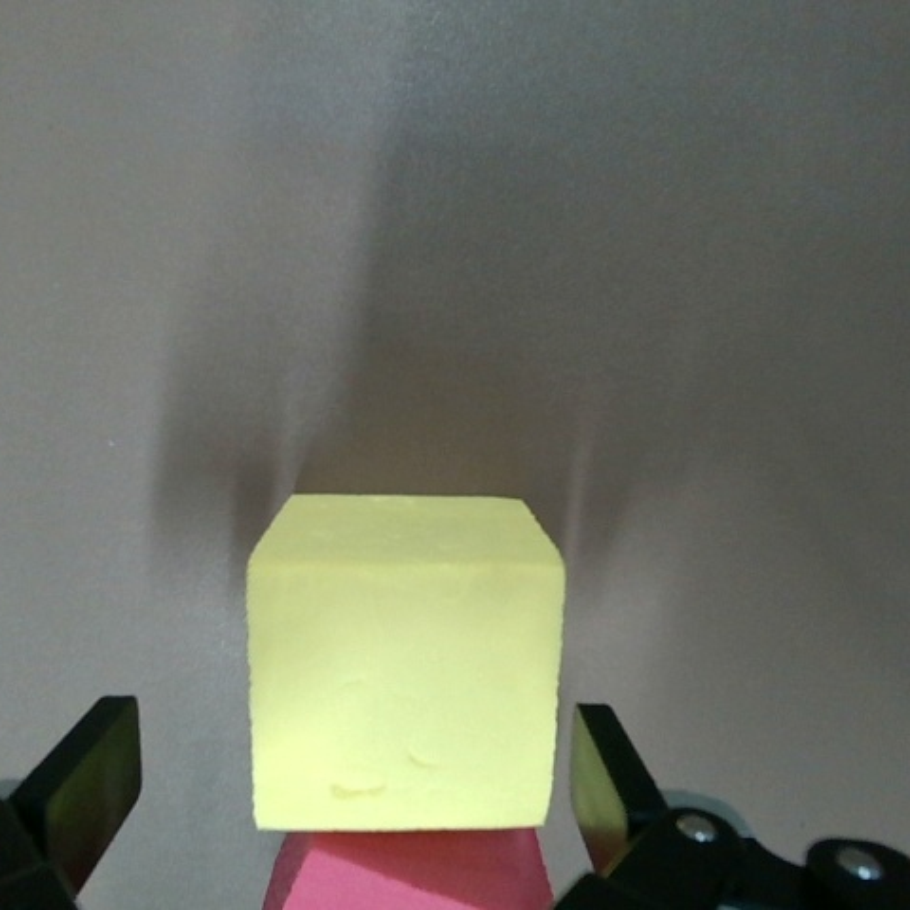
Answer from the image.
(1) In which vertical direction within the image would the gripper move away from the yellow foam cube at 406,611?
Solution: down
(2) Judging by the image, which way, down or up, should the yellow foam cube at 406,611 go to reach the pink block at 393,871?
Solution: down
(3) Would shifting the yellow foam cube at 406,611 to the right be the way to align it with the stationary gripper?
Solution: nope
